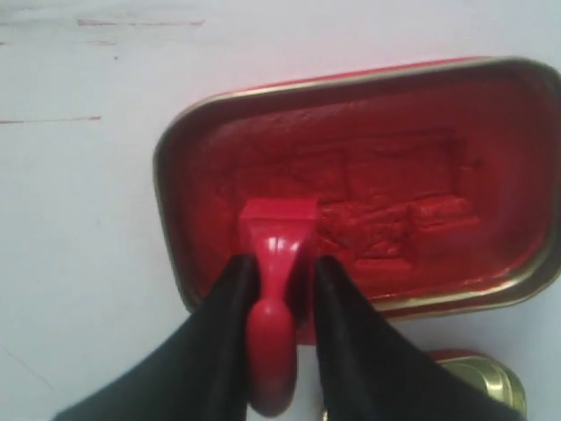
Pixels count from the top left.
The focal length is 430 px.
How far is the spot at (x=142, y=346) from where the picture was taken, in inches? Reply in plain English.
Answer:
The camera is separated from the spot at (x=142, y=346) by 6.9 in.
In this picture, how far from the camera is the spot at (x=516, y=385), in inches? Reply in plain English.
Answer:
The camera sees the spot at (x=516, y=385) at a depth of 6.9 in.
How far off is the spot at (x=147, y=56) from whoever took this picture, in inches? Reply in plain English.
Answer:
In camera coordinates, the spot at (x=147, y=56) has a depth of 5.7 in.
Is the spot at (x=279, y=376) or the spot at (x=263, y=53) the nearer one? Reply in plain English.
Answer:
Between the spot at (x=279, y=376) and the spot at (x=263, y=53), the one more in the foreground is the spot at (x=279, y=376).
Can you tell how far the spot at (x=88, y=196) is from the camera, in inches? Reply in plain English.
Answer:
From where the picture was taken, the spot at (x=88, y=196) is about 6.3 in away.
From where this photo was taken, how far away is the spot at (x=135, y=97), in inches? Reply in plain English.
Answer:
The scene depth at the spot at (x=135, y=97) is 5.9 in.
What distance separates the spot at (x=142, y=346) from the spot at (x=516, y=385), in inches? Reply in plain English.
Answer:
distance from the spot at (x=142, y=346) to the spot at (x=516, y=385) is roughly 6.0 in
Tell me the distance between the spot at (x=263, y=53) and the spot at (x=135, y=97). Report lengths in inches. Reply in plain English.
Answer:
Measured in 3D, the distance from the spot at (x=263, y=53) to the spot at (x=135, y=97) is 1.8 in.
